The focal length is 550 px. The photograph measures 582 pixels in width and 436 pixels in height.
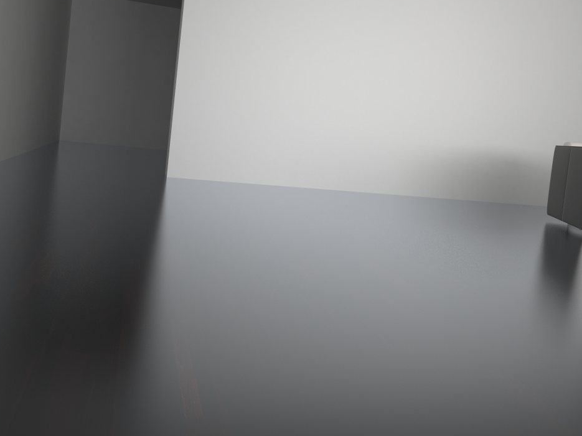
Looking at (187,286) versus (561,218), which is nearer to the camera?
(187,286)

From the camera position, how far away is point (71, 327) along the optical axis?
1419 millimetres

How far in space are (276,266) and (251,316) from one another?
607mm

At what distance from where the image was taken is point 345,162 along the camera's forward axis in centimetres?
538

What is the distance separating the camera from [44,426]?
99 centimetres

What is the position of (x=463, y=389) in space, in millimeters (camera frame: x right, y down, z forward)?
(397, 391, 1310)

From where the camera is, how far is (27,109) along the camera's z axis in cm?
565

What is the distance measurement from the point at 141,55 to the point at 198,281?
734cm

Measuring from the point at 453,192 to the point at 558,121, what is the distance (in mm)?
1500

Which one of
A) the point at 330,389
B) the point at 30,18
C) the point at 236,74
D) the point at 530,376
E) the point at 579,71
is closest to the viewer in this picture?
the point at 330,389

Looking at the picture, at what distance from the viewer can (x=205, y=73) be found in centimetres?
486

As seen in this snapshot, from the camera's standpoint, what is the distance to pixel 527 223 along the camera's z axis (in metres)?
4.43

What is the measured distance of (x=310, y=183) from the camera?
17.5ft

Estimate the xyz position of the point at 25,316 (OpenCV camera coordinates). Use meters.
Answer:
(-0.68, 0.25, 1.46)

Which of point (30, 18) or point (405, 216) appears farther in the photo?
point (30, 18)

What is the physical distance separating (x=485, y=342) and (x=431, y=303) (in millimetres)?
342

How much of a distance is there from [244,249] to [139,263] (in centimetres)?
54

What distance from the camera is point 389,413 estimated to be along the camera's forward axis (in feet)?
3.82

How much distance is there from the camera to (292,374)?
129 cm

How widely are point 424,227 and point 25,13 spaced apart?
419 centimetres

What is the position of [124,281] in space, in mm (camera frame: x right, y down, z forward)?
(-543, 204, 1830)

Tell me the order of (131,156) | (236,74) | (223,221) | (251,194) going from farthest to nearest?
1. (131,156)
2. (236,74)
3. (251,194)
4. (223,221)

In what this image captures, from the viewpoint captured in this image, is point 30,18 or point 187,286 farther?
point 30,18
